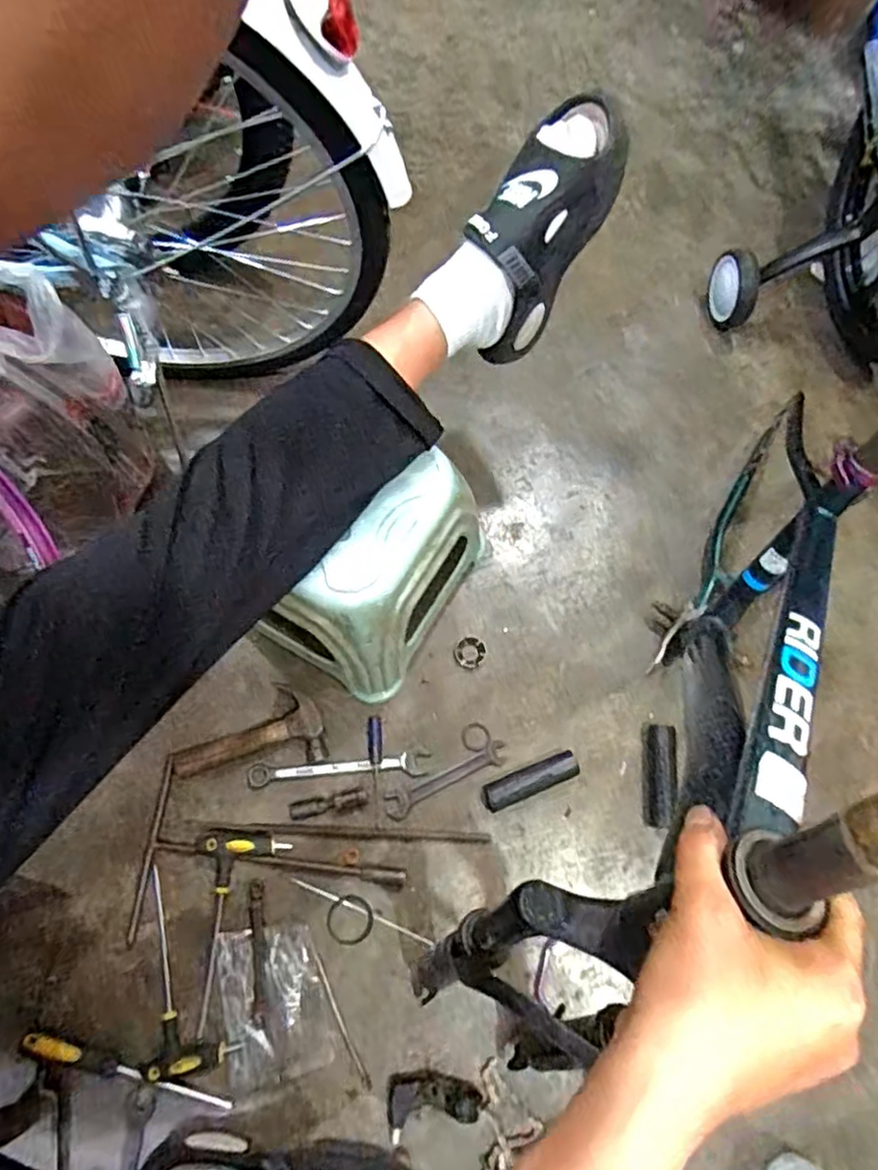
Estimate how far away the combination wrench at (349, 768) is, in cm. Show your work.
Opposite edges: (247, 773), (429, 759)
Actual size across the view ≈ 22.1 cm
Size in the image = sqrt((429 - 247)^2 + (773 - 759)^2) = 183 px
Focal length ≈ 650 px
Distance from the camera = focal length * actual size / size in the image = 650 * 22.1 / 183 = 78.5 cm
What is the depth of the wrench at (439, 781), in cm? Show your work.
Opposite edges: (386, 813), (500, 752)
Actual size across the view ≈ 15.7 cm
Size in the image = sqrt((500 - 386)^2 + (813 - 752)^2) = 129 px
Distance from the camera = focal length * actual size / size in the image = 650 * 15.7 / 129 = 79.1 cm
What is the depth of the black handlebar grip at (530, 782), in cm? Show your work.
Opposite edges: (482, 802), (577, 760)
Actual size across the view ≈ 12.4 cm
Size in the image = sqrt((577 - 482)^2 + (802 - 760)^2) = 104 px
Distance from the camera = focal length * actual size / size in the image = 650 * 12.4 / 104 = 77.5 cm
